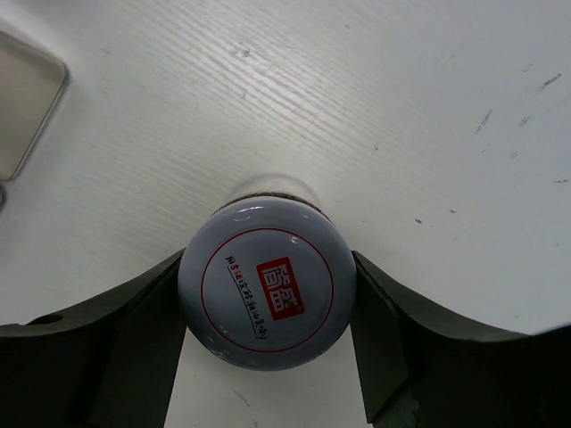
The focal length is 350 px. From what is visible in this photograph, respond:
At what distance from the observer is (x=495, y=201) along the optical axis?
0.213 metres

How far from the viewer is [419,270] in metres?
0.219

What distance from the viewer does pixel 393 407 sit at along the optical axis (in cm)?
8.5

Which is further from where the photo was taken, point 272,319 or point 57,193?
point 57,193

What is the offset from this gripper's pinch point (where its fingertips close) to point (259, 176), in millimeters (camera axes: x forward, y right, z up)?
(55, -9, 41)

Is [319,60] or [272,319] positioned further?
[319,60]

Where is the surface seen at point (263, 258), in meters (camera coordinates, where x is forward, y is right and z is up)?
(0.111, -0.007, -0.012)

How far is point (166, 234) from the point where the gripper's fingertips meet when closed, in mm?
88

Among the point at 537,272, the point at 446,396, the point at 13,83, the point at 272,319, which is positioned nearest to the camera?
the point at 446,396

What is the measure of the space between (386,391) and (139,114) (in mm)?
183

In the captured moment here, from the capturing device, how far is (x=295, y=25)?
190mm

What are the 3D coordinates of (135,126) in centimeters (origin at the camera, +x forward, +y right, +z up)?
(19.6, -8.5, 5.3)

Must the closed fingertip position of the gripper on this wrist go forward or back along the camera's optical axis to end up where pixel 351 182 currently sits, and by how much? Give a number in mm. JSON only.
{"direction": "forward", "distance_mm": 58}

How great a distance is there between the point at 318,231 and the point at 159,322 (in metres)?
0.056

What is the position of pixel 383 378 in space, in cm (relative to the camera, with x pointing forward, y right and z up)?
(9.3, 2.6, -4.2)

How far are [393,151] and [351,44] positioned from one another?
0.065 m

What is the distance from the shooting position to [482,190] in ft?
0.694

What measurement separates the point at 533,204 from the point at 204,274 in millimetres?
209

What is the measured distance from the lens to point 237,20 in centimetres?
18.8

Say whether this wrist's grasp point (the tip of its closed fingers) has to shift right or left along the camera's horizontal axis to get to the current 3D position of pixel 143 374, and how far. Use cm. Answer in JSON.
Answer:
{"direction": "left", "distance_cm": 3.2}

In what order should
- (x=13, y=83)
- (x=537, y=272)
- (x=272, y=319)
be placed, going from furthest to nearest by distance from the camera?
(x=537, y=272) > (x=13, y=83) > (x=272, y=319)

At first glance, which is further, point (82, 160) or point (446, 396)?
point (82, 160)

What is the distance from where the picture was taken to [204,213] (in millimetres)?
207

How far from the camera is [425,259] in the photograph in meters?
0.218

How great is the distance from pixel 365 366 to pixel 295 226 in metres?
0.051

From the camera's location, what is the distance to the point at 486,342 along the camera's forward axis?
46 millimetres

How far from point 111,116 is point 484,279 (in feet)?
0.809
